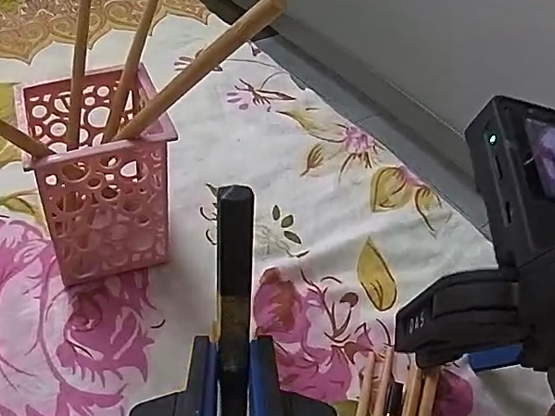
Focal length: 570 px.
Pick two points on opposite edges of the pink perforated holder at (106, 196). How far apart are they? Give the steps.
Actual span ≈ 11.9 cm
Edge pixels: (86, 73), (124, 270)
Span in the image = sqrt((124 - 86)^2 + (270 - 73)^2) = 201 px
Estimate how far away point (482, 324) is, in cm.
17.3
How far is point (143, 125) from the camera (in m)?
0.268
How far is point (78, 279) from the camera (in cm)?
33.1
